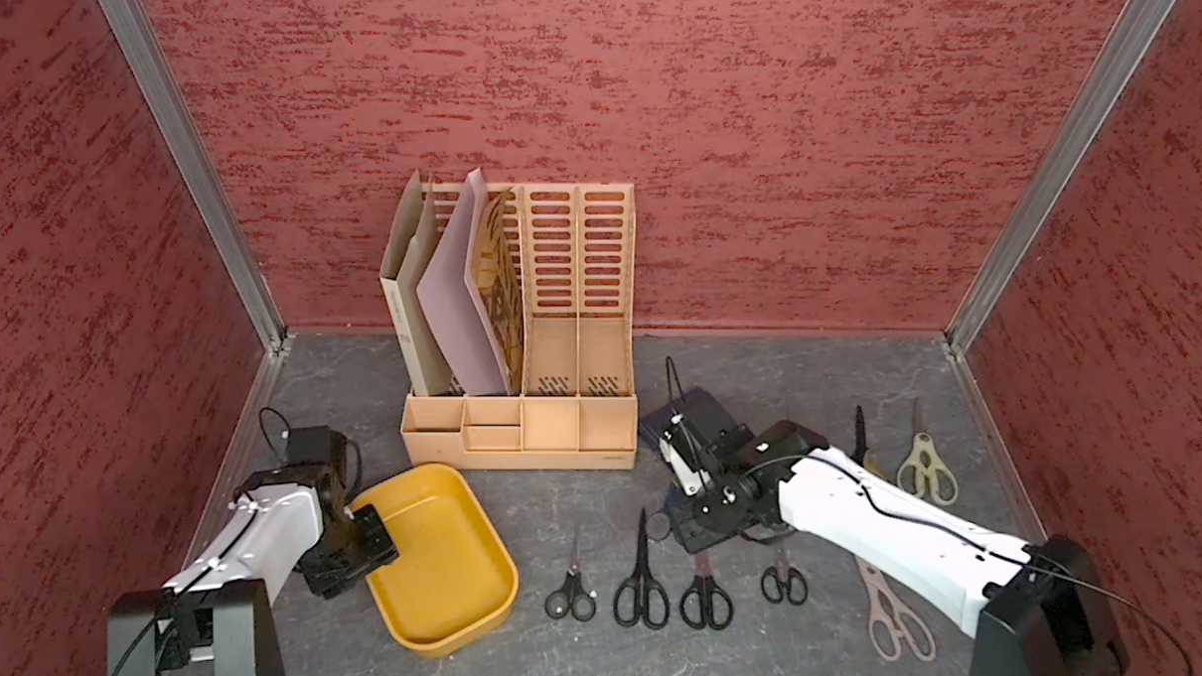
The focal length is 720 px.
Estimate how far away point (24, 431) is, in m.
0.722
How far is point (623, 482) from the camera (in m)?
1.041
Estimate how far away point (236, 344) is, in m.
1.175
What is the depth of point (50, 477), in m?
0.754
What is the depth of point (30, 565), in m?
0.731
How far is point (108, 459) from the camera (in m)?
0.847
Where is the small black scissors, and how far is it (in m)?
(570, 600), 0.929 m
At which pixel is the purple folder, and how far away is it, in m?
(445, 292), 0.957 m
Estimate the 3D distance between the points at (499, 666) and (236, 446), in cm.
57.8
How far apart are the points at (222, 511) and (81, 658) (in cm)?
27.9
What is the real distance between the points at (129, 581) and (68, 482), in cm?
17.5
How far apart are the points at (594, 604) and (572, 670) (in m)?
0.088
